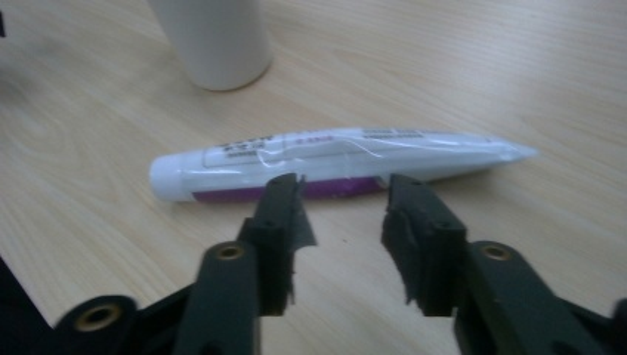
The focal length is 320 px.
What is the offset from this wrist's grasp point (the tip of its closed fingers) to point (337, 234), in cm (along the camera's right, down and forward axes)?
(0.5, 2.4, 6.0)

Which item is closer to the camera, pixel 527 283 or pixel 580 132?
pixel 527 283

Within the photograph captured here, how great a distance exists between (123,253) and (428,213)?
17.4 centimetres

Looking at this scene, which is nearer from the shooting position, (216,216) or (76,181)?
(216,216)

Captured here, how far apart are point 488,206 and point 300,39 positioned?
0.203m

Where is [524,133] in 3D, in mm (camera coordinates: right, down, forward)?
(129, -26, 195)

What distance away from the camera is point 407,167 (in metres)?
0.165

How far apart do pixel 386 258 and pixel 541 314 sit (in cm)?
11.1

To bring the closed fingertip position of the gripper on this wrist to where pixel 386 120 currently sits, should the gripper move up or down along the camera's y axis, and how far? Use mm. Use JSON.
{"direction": "up", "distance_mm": 44}

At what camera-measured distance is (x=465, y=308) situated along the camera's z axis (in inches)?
2.74

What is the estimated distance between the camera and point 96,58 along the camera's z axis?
0.994ft

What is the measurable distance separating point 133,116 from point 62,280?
0.127 metres

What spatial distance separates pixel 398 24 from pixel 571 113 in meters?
0.149

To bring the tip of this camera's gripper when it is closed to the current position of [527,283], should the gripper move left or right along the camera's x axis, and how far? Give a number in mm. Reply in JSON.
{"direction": "right", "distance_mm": 32}

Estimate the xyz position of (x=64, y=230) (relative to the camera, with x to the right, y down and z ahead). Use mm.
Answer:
(-152, 32, 196)

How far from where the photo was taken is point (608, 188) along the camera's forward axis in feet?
0.553

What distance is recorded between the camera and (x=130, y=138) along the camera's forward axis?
0.770 ft

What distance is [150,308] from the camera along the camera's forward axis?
0.063m

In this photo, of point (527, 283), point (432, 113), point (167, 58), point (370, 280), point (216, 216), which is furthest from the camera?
point (167, 58)

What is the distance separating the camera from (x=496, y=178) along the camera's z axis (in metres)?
0.180

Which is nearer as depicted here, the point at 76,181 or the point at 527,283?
the point at 527,283

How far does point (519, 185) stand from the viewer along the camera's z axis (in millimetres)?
176

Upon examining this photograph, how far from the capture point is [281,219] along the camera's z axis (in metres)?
0.077

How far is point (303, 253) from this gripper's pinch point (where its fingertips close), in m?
0.068

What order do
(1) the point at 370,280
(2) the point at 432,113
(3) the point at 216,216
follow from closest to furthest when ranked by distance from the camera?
1. (1) the point at 370,280
2. (3) the point at 216,216
3. (2) the point at 432,113

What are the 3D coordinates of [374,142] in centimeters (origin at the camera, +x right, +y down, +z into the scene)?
(3.2, -1.8, 16.9)

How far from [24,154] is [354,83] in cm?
25.2
